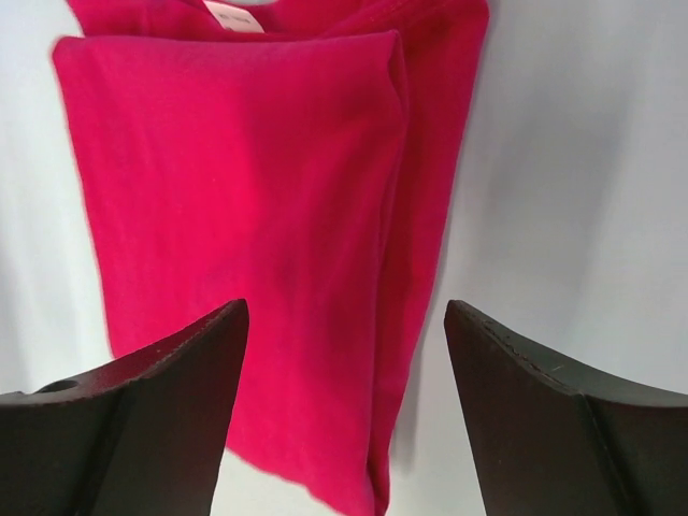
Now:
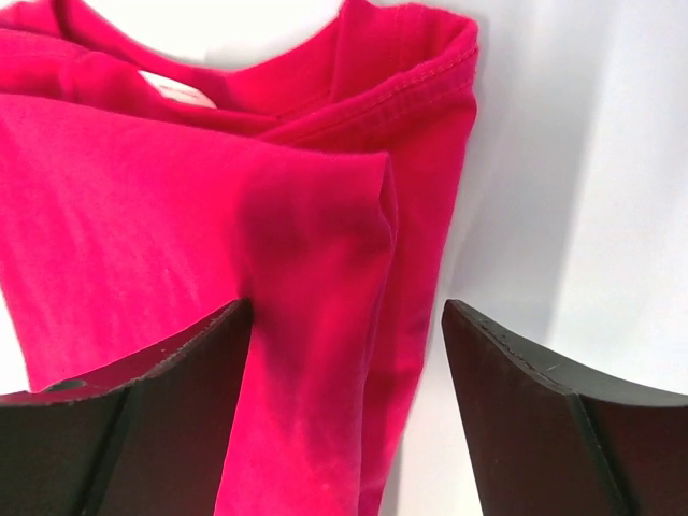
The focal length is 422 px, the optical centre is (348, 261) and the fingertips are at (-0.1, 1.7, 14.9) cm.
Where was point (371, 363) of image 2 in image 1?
[384, 256]
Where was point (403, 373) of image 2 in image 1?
[419, 273]
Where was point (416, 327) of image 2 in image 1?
[432, 223]
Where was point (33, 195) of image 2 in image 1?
[114, 122]
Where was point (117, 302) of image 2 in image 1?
[176, 215]
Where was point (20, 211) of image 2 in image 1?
[104, 138]
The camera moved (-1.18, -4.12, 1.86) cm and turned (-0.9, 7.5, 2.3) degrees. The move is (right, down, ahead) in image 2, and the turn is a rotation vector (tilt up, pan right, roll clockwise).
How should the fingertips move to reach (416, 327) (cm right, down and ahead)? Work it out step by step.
In image 1: (432, 223)
Lens distortion: small
With the camera's turn undone = (432, 223) rotated by (0.9, -7.5, -2.3) degrees = (374, 215)
Disparity in y = 215 - 327 = -112 px
Pixels from centre = 215 - 261 = -46 px
Depth = (focal length * move down - pixels from centre * move ahead) / disparity = (422 * (-4.12) - (-46) * 1.86) / (-112) = (-1738.64 - (-85.56)) / (-112) = -1653.08 / (-112) = 14.8 cm
Right of the camera = (x - centre x) * depth / focal length = (416 - 348) * 14.8 / 422 = 2.4 cm
Down from the camera = (y - centre y) * depth / focal length = (327 - 261) * 14.8 / 422 = 2.3 cm
From the fingertips = (right, down, depth) - fingertips = (2.4, 2.3, 14.8) - (-0.1, 1.7, 14.9) = (2.5, 0.6, -0.1) cm
Between the fingers? maybe
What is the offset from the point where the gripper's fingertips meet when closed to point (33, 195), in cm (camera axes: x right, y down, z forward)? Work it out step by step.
In image 1: (114, 122)
Lens distortion: small
With the camera's turn undone = (114, 122) rotated by (0.9, -7.5, -2.3) degrees = (28, 113)
Disparity in y = 113 - 195 = -82 px
Pixels from centre = 113 - 261 = -148 px
Depth = (focal length * move down - pixels from centre * move ahead) / disparity = (422 * (-4.12) - (-148) * 1.86) / (-82) = (-1738.64 - (-275.28)) / (-82) = -1463.36 / (-82) = 17.8 cm
Right of the camera ~ -13.5 cm
Down from the camera ~ -2.8 cm
From the fingertips = (right, down, depth) - fingertips = (-13.5, -2.8, 17.8) - (-0.1, 1.7, 14.9) = (-13.4, -4.5, 2.9) cm
Between the fingers? no
